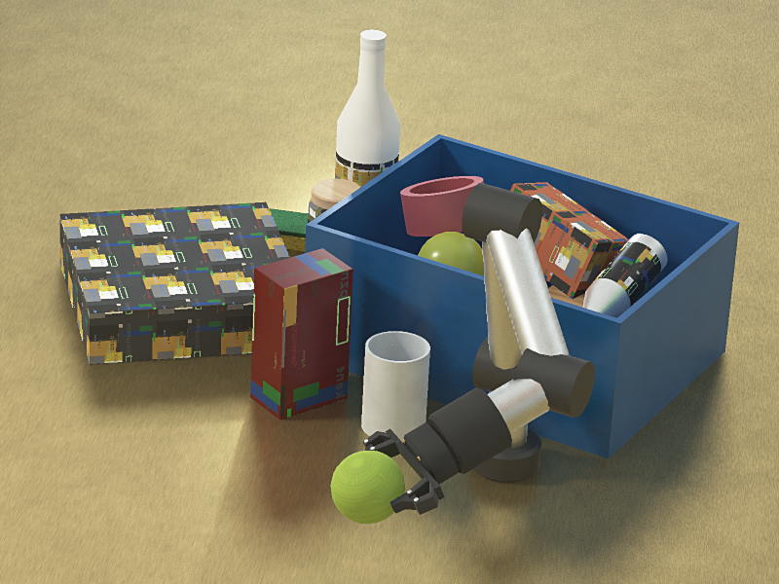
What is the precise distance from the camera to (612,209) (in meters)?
3.756

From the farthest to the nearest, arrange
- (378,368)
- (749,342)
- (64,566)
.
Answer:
(749,342) > (378,368) > (64,566)

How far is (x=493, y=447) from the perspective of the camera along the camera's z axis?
319.9 cm

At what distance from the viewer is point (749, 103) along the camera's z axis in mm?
4393

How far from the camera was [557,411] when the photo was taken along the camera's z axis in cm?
322.4

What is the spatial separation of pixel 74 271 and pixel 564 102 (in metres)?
0.901

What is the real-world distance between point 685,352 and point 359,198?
0.415 metres

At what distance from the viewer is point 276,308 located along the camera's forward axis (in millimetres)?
3517

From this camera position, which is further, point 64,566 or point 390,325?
point 390,325

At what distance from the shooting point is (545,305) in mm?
3253

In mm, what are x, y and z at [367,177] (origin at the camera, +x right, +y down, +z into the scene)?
(-26, -137, 3827)

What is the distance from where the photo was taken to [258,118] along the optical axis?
4275 mm

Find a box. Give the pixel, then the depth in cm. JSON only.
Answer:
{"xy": [166, 278], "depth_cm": 371.2}

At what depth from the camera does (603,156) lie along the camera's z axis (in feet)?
13.850

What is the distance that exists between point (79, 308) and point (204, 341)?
0.514 ft

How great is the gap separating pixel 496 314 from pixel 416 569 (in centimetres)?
28.4

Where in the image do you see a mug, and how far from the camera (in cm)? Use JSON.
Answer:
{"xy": [395, 383], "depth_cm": 350.4}

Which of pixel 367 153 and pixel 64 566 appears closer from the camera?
pixel 64 566

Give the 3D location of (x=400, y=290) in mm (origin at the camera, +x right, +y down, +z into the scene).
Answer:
(13, -2, 3590)
